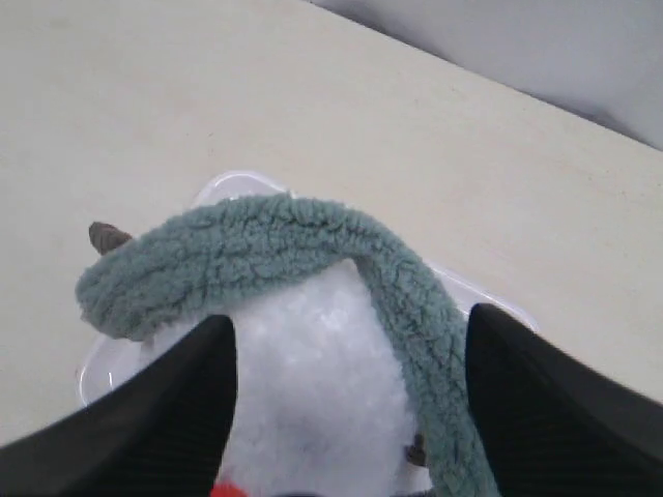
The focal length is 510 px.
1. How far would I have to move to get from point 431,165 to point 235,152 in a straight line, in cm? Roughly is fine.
Approx. 15 cm
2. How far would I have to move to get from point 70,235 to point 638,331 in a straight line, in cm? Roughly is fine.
Approx. 39 cm
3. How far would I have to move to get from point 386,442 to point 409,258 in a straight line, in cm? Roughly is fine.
Approx. 7 cm
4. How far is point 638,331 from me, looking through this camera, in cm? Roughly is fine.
Approx. 35 cm
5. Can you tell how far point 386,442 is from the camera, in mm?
Approx. 176 mm
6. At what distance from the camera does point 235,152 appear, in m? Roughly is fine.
Approx. 0.38 m
